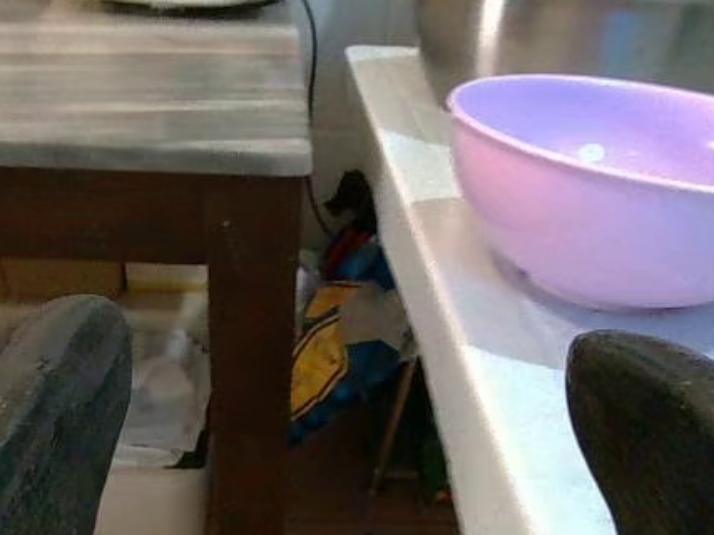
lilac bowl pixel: column 639, row 184
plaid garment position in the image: not in the image
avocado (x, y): no avocado visible
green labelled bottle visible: N
